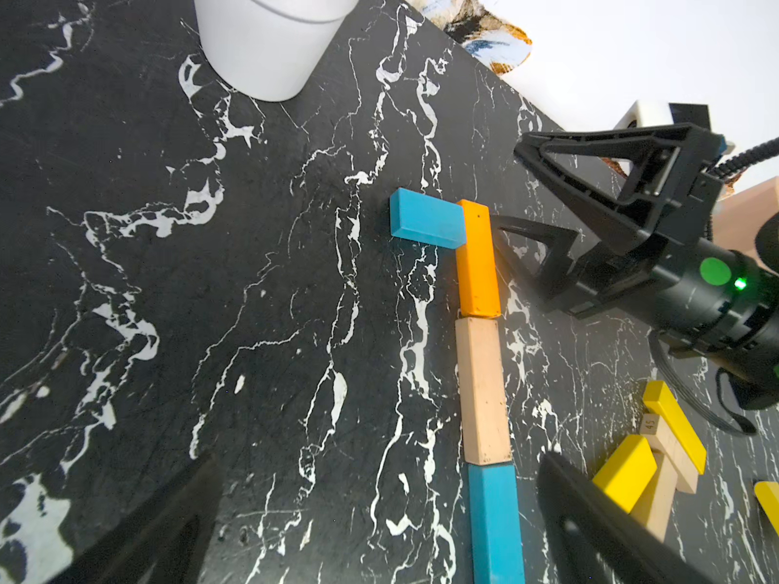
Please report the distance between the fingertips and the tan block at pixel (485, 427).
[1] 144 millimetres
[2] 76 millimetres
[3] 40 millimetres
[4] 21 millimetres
1
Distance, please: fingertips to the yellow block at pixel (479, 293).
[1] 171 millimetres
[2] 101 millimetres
1
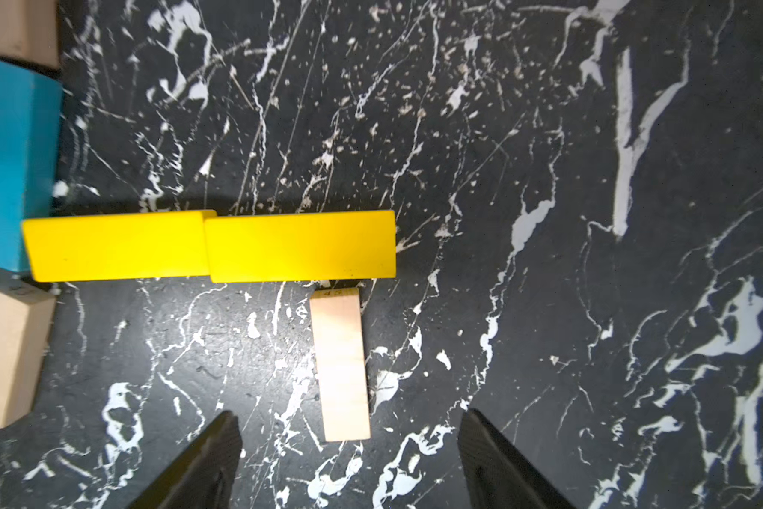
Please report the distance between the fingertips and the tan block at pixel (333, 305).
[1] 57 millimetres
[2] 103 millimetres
1
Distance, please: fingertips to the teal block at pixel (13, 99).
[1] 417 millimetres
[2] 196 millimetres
2
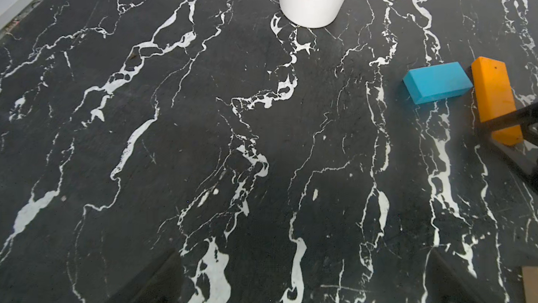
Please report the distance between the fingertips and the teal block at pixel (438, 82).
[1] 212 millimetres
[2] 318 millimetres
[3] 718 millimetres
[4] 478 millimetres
1
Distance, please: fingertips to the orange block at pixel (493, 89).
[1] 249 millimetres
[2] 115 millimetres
1
